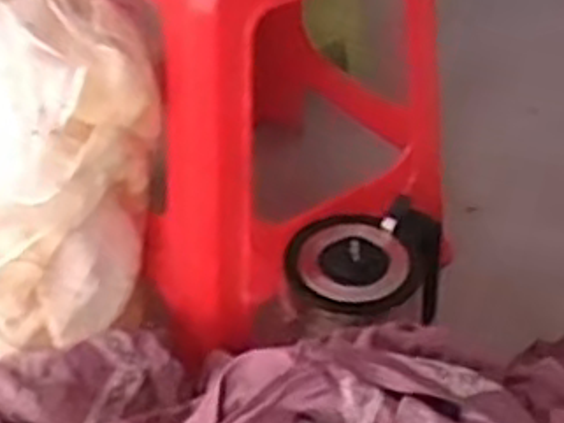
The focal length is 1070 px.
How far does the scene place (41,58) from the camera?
2.716 ft

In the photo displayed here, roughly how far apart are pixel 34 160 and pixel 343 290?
26.2 centimetres

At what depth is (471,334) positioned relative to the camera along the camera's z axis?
1.383 m

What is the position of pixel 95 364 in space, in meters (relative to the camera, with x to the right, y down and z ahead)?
(-0.155, 0.128, 0.931)

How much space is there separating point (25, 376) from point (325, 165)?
55.3cm

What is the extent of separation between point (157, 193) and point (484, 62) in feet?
1.486

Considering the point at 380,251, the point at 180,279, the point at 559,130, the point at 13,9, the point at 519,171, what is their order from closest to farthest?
the point at 13,9 → the point at 380,251 → the point at 180,279 → the point at 519,171 → the point at 559,130

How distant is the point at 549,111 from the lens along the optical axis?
1379 mm

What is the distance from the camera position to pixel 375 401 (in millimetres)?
604

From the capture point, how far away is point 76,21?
33.28 inches

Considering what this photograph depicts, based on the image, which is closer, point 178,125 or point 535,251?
point 178,125

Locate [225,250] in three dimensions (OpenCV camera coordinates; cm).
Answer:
(-4.9, 3.4, 97.0)

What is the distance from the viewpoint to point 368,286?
87.7 centimetres

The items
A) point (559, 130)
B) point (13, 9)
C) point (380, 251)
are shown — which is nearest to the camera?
point (13, 9)

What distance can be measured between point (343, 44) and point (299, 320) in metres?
0.552

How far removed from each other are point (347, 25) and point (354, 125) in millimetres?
124

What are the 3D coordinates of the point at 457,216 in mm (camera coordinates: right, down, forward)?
(200, 6, 1210)

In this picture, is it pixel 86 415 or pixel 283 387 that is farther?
pixel 86 415

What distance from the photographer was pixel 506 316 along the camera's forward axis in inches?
53.00

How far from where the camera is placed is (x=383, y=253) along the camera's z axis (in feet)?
2.978

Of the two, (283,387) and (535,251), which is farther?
(535,251)

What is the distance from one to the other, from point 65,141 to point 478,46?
0.544 m

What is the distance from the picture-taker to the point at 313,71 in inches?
48.79
